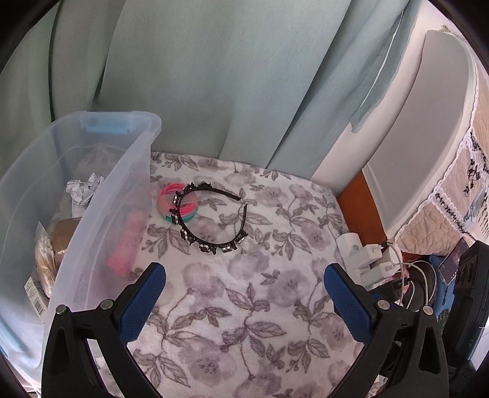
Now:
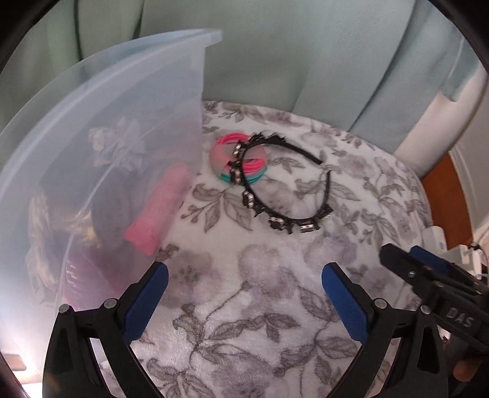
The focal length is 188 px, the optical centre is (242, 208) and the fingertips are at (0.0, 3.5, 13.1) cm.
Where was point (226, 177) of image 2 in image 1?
[169, 218]
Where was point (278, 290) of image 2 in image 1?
[211, 291]
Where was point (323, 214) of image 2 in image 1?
[239, 238]
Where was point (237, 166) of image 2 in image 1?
[176, 211]
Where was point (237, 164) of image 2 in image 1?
[176, 210]
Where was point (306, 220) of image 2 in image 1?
[226, 244]
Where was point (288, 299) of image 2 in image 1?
[220, 297]
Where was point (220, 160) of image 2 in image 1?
[164, 206]
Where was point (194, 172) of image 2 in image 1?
[147, 215]
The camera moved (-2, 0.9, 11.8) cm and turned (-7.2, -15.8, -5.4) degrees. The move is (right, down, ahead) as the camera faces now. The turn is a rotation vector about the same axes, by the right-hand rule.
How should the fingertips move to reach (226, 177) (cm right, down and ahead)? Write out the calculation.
Same point in image 1: (169, 218)
Lens distortion: too large to triangulate
Depth: about 26.5 cm
Right of the camera = (x - centre x) * depth / focal length = (226 - 242) * 26.5 / 188 = -2.3 cm
Down from the camera = (y - centre y) * depth / focal length = (177 - 208) * 26.5 / 188 = -4.4 cm
Offset = (right, down, depth) - fingertips = (-2.3, -4.4, 26.5) - (0.0, 3.5, 13.1) = (-2.3, -7.9, 13.4) cm
Would the fingertips close on that exact spot? no
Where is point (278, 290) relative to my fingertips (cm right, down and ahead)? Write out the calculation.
Same point in image 1: (211, 291)
Lens distortion: too large to triangulate
Depth: about 19.9 cm
Right of the camera: about 4.1 cm
Down from the camera: about 9.4 cm
Offset = (right, down, depth) - fingertips = (4.1, 9.4, 19.9) - (0.0, 3.5, 13.1) = (4.1, 5.9, 6.8) cm
Would the fingertips close on that exact spot? no
